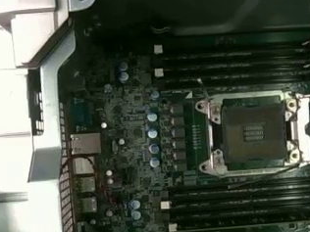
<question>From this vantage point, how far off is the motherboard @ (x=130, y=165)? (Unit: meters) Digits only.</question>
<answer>0.350</answer>
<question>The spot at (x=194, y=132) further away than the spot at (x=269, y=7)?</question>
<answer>yes</answer>
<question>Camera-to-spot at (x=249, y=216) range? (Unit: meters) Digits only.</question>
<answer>0.349</answer>
